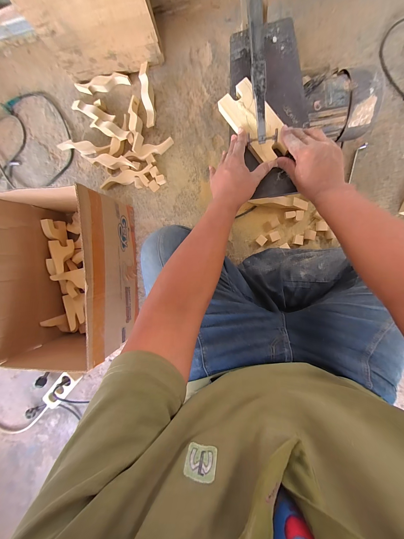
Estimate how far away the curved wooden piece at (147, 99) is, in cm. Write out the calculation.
Endpoints: (143, 62), (151, 127)
Actual size ~ 19.8 cm
Size in pixels = sqrt((151 - 143)**2 + (127 - 62)**2) = 65 px
Focal length ~ 210 px
Distance from the camera = focal length * actual size / size in pixels = 210 * 19.8 / 65 = 64.0 cm
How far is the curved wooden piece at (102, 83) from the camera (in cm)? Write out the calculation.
Endpoints: (76, 89), (129, 79)
Actual size ~ 17.1 cm
Size in pixels = sqrt((129 - 76)**2 + (89 - 79)**2) = 54 px
Distance from the camera = focal length * actual size / size in pixels = 210 * 17.1 / 54 = 66.5 cm
